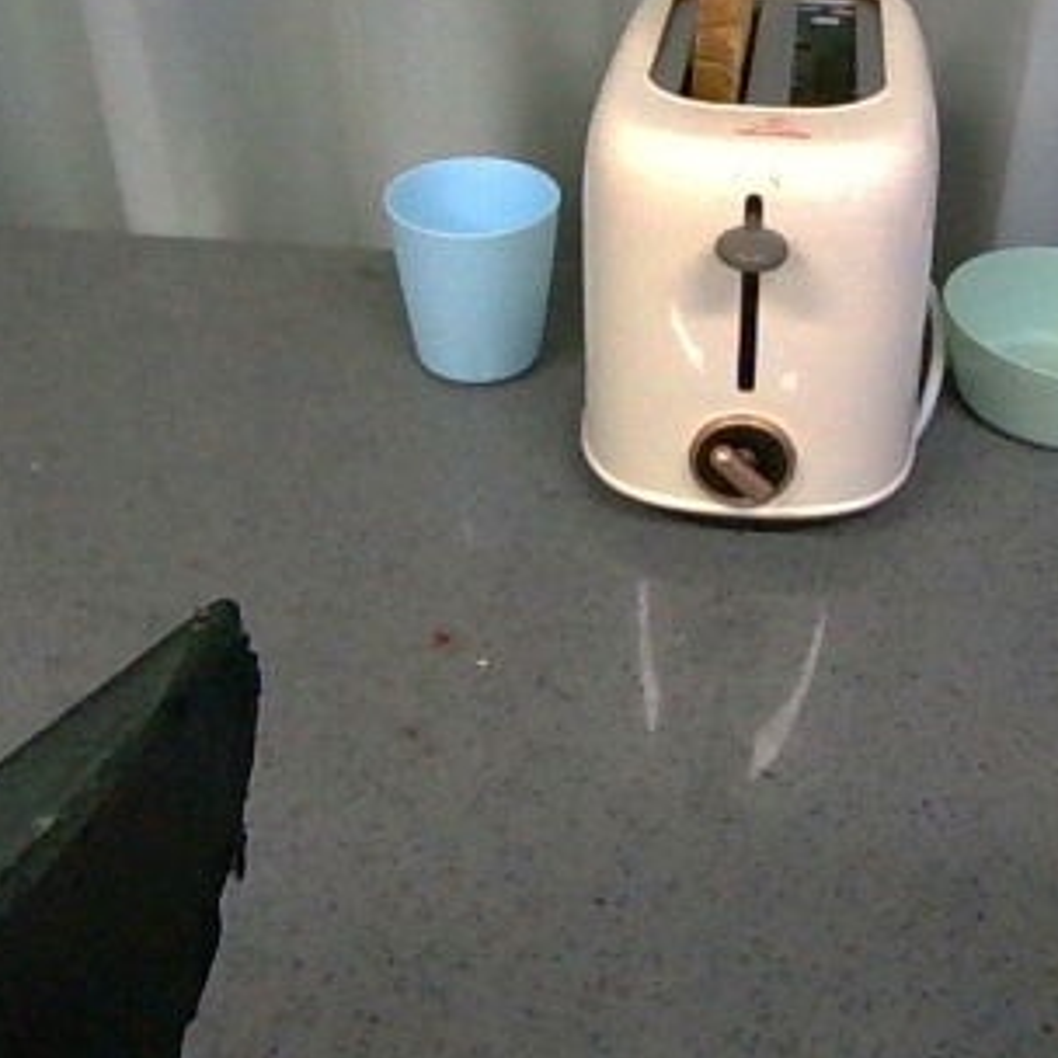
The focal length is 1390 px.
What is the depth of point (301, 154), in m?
0.759
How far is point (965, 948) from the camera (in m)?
0.403
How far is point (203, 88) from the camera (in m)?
0.725
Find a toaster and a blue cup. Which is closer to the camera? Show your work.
Toaster: at (763, 349), depth ~ 50.1 cm
Blue cup: at (485, 321), depth ~ 63.1 cm
Depths: 50.1 < 63.1
Answer: toaster
